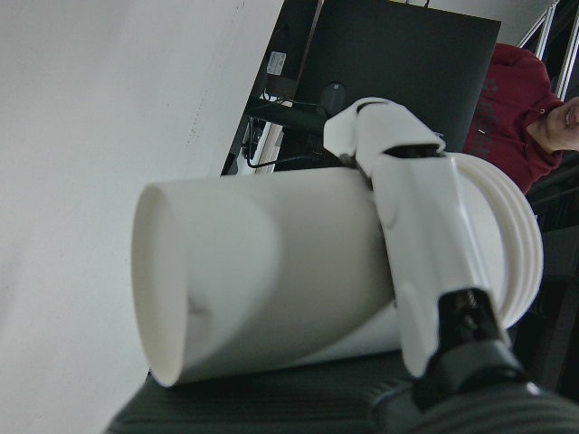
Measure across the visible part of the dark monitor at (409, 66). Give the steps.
True size ≈ 31.4 cm
Edge pixels: (312, 38), (481, 88)
Size in the image = √((481 − 312)² + (88 − 38)²) = 176 px
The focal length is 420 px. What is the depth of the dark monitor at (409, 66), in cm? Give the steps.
Distance = focal length × true size ÷ size in the image = 420 × 31.4 ÷ 176 = 74.9 cm
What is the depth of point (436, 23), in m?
0.736
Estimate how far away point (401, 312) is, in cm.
10.1
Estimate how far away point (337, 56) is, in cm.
76.9
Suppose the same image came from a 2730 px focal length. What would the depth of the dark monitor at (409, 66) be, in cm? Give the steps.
Distance = focal length × true size ÷ size in the image = 2730 × 31.4 ÷ 176 = 487.1 cm
